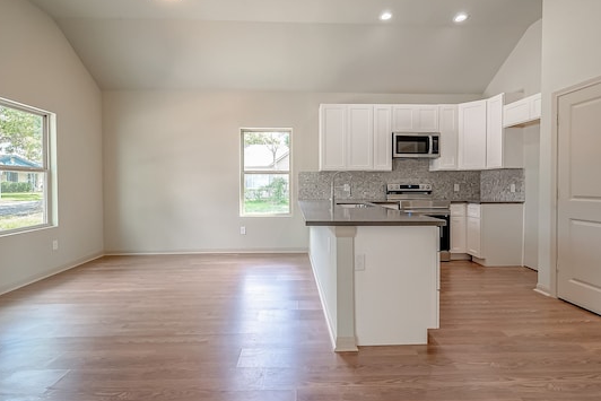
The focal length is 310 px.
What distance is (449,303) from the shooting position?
304 cm

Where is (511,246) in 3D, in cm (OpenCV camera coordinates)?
(295, 64, 438)

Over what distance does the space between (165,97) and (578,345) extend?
5.67 metres

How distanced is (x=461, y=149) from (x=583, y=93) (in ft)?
6.58

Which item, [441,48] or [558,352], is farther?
[441,48]

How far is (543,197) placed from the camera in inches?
128

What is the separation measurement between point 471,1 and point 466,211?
277 cm

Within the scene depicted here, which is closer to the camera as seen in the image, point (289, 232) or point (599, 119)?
point (599, 119)

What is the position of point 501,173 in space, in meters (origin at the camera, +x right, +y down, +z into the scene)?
(3.05, -0.42, 4.73)

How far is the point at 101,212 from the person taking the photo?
16.4ft

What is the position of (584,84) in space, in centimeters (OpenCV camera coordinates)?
(257, -106, 278)

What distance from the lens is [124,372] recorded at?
195 cm

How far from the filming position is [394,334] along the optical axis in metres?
2.23

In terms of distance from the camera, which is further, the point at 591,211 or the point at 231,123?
the point at 231,123

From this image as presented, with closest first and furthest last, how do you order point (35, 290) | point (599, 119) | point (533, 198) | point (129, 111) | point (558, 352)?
point (558, 352)
point (599, 119)
point (35, 290)
point (533, 198)
point (129, 111)

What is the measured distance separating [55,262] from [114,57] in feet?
9.63

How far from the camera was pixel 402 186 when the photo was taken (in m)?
5.14

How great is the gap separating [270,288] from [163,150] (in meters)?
3.07

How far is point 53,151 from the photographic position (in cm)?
403

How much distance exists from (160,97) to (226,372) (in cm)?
448

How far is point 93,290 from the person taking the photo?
11.3 feet

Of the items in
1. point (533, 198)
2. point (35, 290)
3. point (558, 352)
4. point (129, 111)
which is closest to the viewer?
point (558, 352)

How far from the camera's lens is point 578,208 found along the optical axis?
288 centimetres
